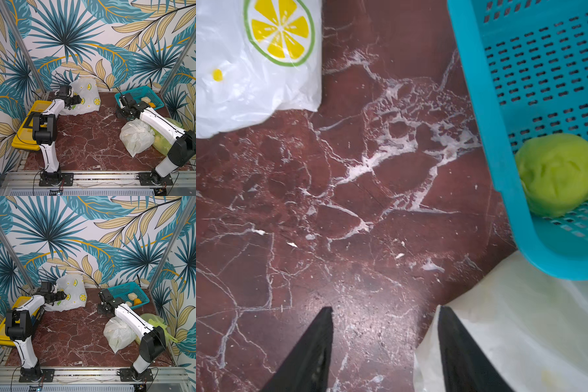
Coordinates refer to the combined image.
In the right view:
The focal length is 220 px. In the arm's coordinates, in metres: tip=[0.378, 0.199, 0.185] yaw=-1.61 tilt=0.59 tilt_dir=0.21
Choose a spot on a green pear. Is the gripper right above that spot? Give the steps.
Green pear: pixel (558, 178)
Going straight down, the gripper lands at: (409, 255)
Gap right in the picture ≈ 0.126 m
Gap up in the picture ≈ 0.071 m
Picture right, in the arm's axes = (cos(yaw), sin(yaw)) = (cos(-1.61), sin(-1.61)) = (-0.039, -0.999)
Picture up, in the arm's axes = (-sin(yaw), cos(yaw)) = (0.999, -0.039)
Move = gap right * picture right + gap up * picture up = 0.126 * (-0.039, -0.999) + 0.071 * (0.999, -0.039) = (0.066, -0.129) m
New position = tip + move = (0.378, 0.199) + (0.066, -0.129) = (0.444, 0.070) m
Distance to move = sqrt(0.066^2 + (-0.129)^2) = 0.145 m
Lined up (within 0.02 m)? 0.145 >= 0.02, so no
